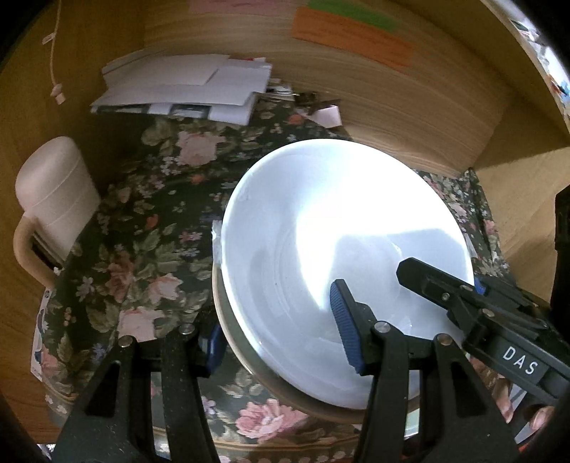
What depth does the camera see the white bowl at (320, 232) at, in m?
0.138 m
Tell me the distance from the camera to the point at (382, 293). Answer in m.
0.132 m
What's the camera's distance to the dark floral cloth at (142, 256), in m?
0.198 m
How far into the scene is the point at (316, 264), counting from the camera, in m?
0.130 m
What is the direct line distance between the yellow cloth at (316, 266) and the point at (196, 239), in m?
yellow cloth not visible
